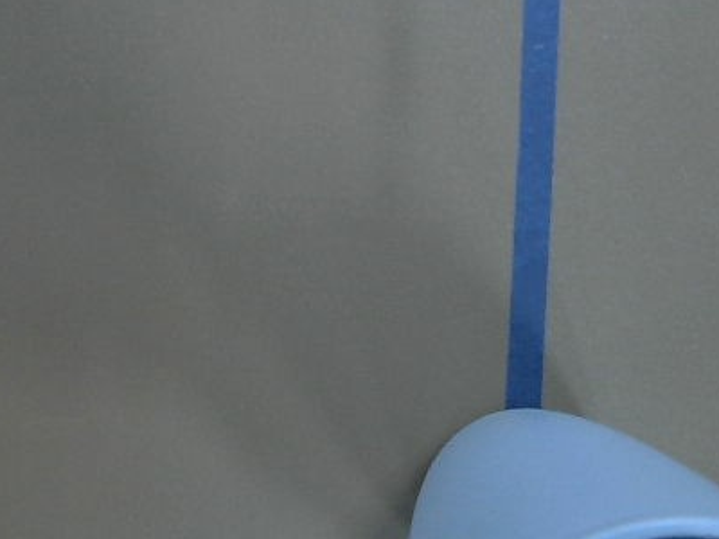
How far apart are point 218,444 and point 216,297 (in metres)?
0.039

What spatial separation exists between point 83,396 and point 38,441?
17 mm

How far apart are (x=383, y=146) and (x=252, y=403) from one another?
3.05 inches

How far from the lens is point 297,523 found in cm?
22.8

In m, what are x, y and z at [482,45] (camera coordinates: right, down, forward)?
(0.033, -0.060, 0.223)

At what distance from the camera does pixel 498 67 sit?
0.223 m

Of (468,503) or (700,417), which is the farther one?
(700,417)

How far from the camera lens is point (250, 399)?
226mm

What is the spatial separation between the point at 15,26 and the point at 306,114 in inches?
3.14

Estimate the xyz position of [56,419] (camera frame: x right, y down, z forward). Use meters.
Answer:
(-0.080, 0.040, 0.224)

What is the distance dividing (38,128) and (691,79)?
176mm

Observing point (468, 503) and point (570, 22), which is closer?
point (468, 503)

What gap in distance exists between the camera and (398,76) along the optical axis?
222mm

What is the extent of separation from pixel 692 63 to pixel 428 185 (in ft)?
0.261

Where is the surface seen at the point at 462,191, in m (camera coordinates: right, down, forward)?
(0.028, -0.021, 0.225)

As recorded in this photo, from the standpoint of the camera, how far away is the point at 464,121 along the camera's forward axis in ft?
0.734

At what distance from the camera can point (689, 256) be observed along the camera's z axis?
229 mm

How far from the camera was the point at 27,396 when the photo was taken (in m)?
0.223

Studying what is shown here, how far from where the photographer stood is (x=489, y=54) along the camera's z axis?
0.223 metres

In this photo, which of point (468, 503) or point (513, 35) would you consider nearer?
point (468, 503)

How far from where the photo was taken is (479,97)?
223mm
